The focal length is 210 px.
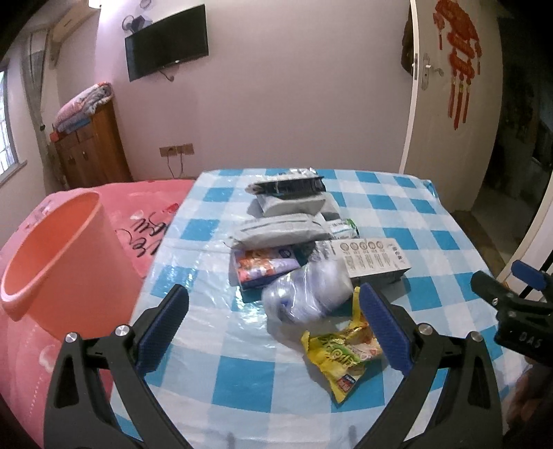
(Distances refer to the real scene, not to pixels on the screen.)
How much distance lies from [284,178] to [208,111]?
131.7 centimetres

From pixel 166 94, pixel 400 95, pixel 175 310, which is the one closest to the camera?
pixel 175 310

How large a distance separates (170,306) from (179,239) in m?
0.257

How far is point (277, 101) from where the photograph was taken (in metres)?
1.248

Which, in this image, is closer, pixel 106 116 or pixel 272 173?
pixel 272 173

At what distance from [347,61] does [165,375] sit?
1.568m

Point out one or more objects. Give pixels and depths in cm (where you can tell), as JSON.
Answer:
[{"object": "blue-and-white checked table", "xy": [432, 221], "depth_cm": 35.2}, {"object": "orange bucket", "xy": [59, 259]}, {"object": "crumpled clear plastic bag", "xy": [308, 294]}, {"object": "yellow snack bag", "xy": [342, 356], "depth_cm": 16.3}, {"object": "black packet", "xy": [287, 185], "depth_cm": 37.2}, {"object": "white carton", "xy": [373, 259], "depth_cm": 23.4}]

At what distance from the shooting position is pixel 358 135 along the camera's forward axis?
1.312 metres

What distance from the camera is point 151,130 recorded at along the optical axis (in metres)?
1.463

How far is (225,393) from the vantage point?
0.153 m

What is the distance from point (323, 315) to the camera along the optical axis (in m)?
0.187

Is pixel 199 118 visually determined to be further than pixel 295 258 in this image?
Yes

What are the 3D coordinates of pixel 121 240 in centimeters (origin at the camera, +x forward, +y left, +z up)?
(49.5, 43.6, -4.5)

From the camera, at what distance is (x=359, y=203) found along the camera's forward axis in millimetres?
398

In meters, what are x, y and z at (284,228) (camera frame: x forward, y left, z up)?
(0.266, -0.013, -0.004)

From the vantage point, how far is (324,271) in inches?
7.70

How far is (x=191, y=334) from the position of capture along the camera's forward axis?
202 millimetres

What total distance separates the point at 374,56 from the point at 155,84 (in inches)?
62.96
